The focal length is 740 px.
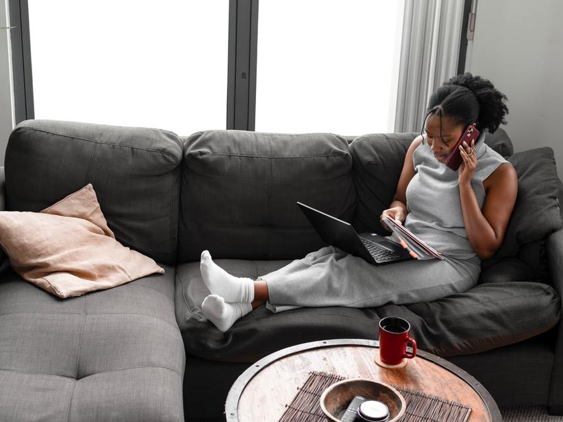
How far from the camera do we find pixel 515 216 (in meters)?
2.56

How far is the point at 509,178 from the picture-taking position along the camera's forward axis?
252 centimetres

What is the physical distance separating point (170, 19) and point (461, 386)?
221 cm

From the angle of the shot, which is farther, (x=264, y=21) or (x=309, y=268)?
(x=264, y=21)

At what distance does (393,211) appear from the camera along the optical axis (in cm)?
265

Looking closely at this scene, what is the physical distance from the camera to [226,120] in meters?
3.46

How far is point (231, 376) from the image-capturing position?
225cm

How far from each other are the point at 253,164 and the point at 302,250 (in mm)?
368

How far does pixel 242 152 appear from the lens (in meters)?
2.72

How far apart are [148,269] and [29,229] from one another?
16.6 inches

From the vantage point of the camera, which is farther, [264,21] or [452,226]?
[264,21]

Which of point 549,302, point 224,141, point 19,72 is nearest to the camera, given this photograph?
point 549,302

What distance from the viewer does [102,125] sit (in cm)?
273

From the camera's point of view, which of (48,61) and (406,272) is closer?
(406,272)

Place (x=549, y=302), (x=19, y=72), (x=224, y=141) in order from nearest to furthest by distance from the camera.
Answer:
(x=549, y=302), (x=224, y=141), (x=19, y=72)

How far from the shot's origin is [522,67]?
3.31 m

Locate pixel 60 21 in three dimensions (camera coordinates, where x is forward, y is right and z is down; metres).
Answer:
(3.25, -0.98, -0.84)

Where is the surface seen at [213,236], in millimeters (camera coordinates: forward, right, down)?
(2701, -250, 95)

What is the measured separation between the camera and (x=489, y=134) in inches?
116

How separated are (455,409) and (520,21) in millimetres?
2140

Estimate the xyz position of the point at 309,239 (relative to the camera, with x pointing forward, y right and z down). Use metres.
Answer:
(2.73, 0.10, 0.11)

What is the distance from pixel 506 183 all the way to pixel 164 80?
1655 mm

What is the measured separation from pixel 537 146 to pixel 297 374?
2138 mm
